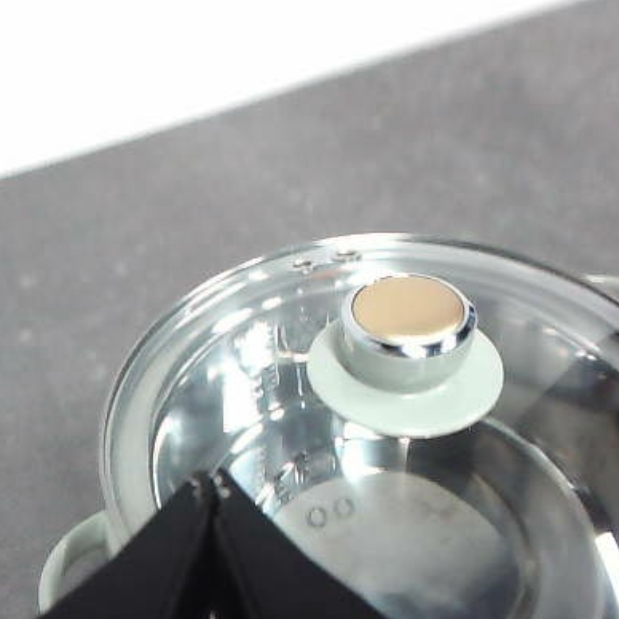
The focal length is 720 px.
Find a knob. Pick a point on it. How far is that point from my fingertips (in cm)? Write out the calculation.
Where the fingertips would meet: pixel (209, 493), depth ≈ 13.3 cm
Knob: pixel (409, 335), depth ≈ 24.3 cm
Ahead = object depth - fingertip depth = 24.3 - 13.3 = 11.0 cm
Right of the fingertips ≈ 6.7 cm
Down from the fingertips ≈ -3.1 cm
Distance = √(ahead² + right² + down²) = √(11.0² + 6.7² + (-3.1)²) = 13.2 cm
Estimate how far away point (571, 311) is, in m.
0.33
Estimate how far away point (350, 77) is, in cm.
84.6
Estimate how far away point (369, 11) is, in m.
0.80
